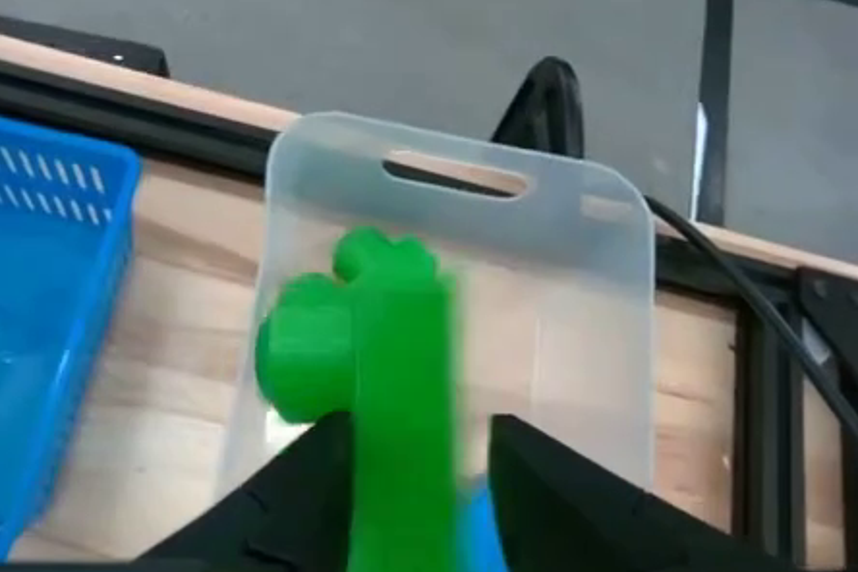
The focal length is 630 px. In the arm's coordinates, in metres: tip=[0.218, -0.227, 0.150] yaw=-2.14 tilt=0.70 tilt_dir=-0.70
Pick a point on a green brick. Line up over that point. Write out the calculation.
Green brick: at (393, 433)
Spot straight below the gripper: (423, 436)
Gap right in the image ≈ -0.006 m
Gap up in the image ≈ 0.000 m
Image right, in the arm's axes = (cos(yaw), sin(yaw)) = (cos(-2.14), sin(-2.14)) = (-0.539, -0.842)
Image up, in the arm's axes = (-sin(yaw), cos(yaw)) = (0.842, -0.539)
Move = gap right · image right + gap up · image up = -0.006 · (-0.539, -0.842) + 0.000 · (0.842, -0.539) = (0.003, 0.005) m
New position = tip + move = (0.218, -0.227) + (0.003, 0.005) = (0.221, -0.222) m
Length of the move = √(0.003² + 0.005²) = 0.006 m
Lined up before the move (within 0.02 m)? 0.006 < 0.02, so yes
